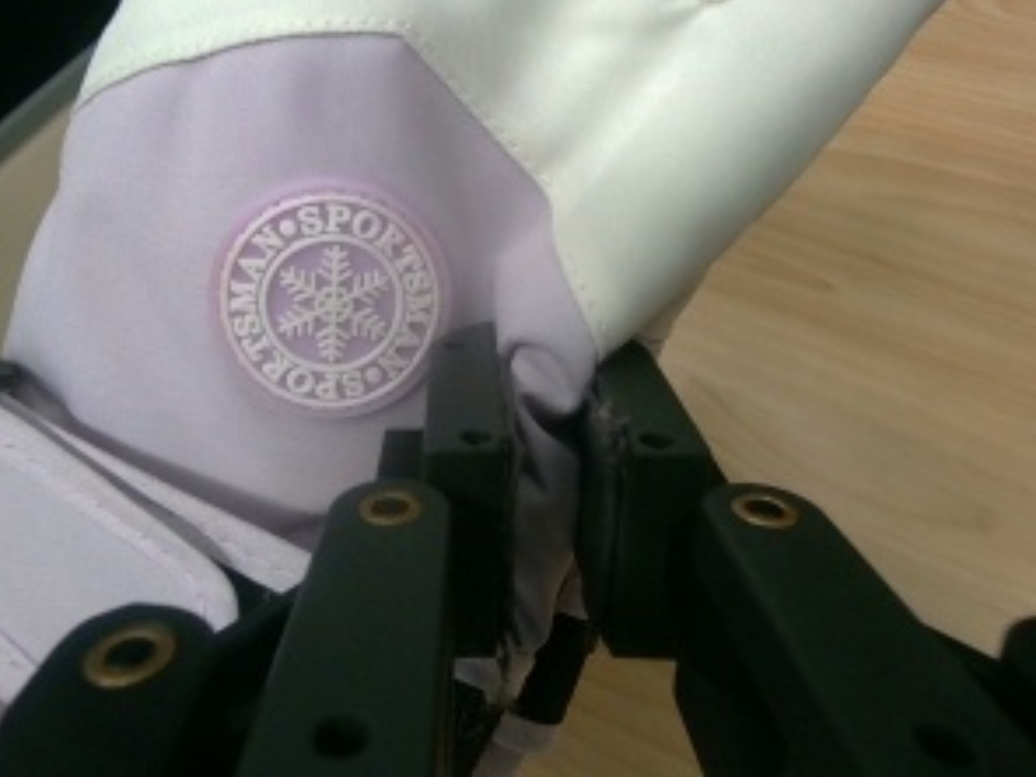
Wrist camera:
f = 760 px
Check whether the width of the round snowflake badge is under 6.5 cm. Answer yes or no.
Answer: Yes.
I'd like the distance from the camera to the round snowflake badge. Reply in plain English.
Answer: Its depth is about 9.2 cm.
